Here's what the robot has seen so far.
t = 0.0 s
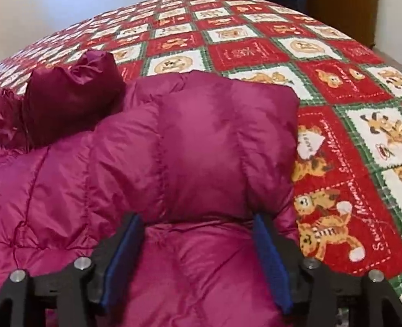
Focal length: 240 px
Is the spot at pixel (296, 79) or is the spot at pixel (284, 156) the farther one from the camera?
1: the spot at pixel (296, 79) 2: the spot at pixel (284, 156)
1: the spot at pixel (296, 79)
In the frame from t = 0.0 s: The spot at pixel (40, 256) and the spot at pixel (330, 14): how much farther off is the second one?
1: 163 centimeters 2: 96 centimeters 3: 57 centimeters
1: 163 centimeters
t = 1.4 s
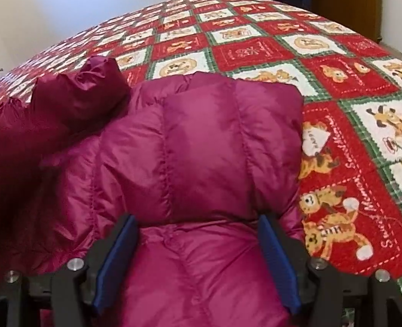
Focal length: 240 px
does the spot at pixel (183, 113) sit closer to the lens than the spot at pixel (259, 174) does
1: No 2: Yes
1: No
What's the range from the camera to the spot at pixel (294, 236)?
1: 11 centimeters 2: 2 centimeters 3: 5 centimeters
1: 11 centimeters
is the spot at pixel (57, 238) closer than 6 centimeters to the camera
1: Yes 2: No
2: No
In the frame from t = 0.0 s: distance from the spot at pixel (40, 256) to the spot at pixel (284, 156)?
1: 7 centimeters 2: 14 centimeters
2: 14 centimeters
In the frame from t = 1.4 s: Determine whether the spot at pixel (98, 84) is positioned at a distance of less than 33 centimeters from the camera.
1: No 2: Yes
2: Yes
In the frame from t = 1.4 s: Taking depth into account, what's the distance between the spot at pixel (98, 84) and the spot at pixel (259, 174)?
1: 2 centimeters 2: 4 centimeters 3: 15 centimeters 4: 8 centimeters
3: 15 centimeters
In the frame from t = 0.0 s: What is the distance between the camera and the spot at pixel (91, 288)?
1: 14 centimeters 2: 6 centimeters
2: 6 centimeters
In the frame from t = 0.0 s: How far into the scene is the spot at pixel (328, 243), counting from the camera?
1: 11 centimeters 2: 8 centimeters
1: 11 centimeters
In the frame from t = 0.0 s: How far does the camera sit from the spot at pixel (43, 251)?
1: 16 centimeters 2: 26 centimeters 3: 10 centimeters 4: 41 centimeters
3: 10 centimeters
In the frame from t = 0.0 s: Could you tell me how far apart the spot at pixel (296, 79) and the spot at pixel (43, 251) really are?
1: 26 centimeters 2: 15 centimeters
1: 26 centimeters
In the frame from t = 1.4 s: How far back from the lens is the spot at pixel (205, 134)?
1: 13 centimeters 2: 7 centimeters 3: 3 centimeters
1: 13 centimeters
